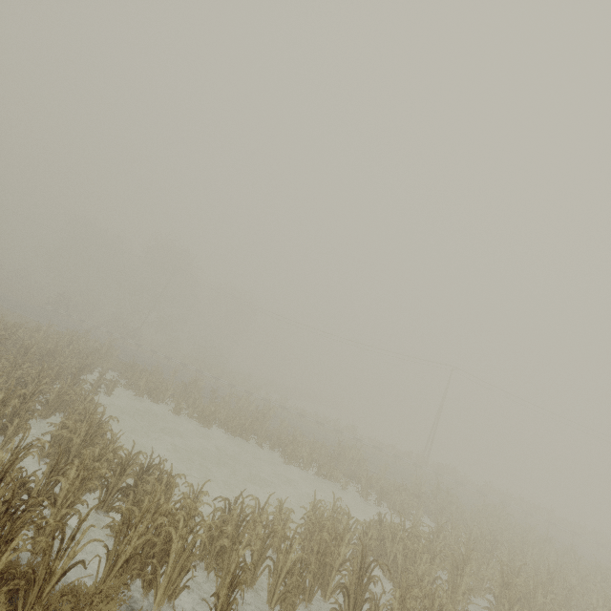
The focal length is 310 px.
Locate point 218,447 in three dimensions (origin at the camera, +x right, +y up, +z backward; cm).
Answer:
(-496, -806, -1736)

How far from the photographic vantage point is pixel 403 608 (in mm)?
6773

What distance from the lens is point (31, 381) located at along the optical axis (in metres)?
11.3

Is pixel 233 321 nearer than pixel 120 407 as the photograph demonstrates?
No

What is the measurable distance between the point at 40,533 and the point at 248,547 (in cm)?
415

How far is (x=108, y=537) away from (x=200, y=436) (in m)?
10.8

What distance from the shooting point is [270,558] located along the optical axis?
725 centimetres

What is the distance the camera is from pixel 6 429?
916 centimetres

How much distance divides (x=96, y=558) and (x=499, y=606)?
10.4 metres

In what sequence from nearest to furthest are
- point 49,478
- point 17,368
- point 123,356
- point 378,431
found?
point 49,478 → point 17,368 → point 123,356 → point 378,431

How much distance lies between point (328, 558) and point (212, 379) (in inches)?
1142

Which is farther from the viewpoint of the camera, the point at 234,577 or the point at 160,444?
the point at 160,444

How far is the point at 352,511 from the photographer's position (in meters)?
16.0

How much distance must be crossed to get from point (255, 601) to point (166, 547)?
113 inches

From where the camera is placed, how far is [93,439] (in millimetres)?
8758

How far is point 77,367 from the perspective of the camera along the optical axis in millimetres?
15391

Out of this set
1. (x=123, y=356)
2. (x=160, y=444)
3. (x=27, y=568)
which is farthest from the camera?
(x=123, y=356)

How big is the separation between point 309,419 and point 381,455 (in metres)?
8.31

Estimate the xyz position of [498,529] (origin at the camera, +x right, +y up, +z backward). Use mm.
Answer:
(10313, -11943, -16297)

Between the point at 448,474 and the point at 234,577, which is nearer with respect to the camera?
the point at 234,577
